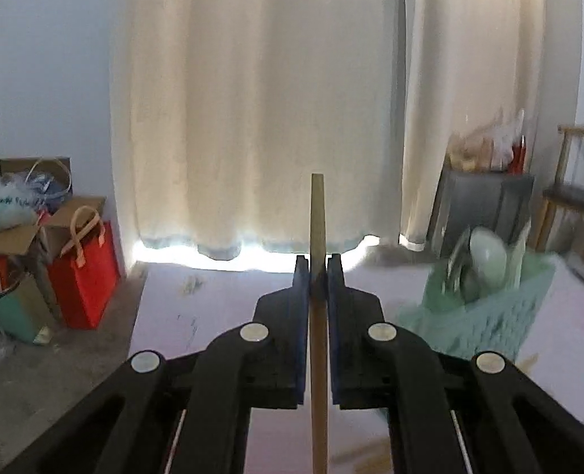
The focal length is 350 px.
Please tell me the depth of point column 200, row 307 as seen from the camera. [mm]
458 millimetres
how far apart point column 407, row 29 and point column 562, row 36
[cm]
93.1 centimetres
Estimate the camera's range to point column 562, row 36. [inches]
45.9 inches
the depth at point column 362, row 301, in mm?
99 millimetres
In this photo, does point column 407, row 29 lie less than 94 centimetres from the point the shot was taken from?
no
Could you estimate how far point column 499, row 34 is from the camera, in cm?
128.3 centimetres
